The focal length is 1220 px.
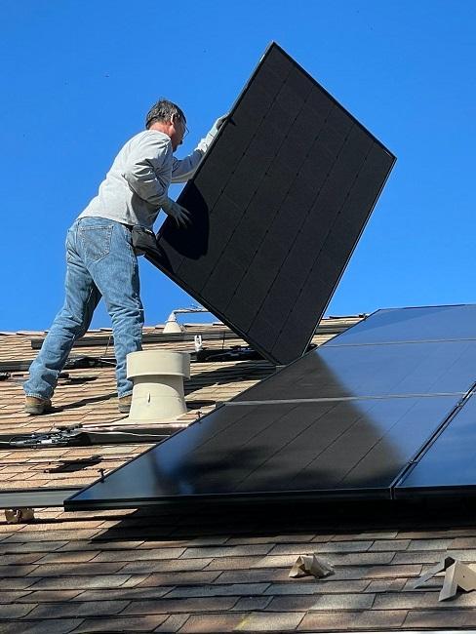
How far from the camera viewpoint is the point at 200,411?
22.5ft

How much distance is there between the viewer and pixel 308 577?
12.7 ft

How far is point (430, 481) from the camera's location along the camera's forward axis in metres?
4.10

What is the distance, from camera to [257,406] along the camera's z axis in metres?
5.82

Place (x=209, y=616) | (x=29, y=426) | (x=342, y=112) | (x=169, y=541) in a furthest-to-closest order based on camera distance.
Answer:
1. (x=342, y=112)
2. (x=29, y=426)
3. (x=169, y=541)
4. (x=209, y=616)

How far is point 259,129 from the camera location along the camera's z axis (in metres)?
8.24

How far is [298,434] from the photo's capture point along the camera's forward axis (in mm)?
5035

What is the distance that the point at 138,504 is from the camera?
4.34 meters

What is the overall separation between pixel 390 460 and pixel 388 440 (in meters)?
0.29

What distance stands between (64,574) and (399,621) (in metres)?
1.40

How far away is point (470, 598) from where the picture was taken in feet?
11.1

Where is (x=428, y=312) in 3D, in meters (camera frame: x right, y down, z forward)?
(1.42, -0.03, 9.12)

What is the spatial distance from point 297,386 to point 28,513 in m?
1.79

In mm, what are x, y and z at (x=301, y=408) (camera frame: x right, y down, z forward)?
(295, 421, 5637)

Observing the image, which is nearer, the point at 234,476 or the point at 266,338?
the point at 234,476

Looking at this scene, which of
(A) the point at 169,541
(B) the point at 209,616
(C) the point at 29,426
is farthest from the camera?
(C) the point at 29,426

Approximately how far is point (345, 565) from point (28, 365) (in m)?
6.49

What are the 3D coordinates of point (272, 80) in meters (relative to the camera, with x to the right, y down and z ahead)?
(0.24, -1.64, 8.45)

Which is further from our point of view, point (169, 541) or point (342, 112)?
point (342, 112)

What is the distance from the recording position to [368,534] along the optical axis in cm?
432

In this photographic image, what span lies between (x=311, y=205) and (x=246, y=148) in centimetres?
64

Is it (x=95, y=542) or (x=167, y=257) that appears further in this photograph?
(x=167, y=257)

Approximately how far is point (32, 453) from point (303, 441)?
1.95 meters
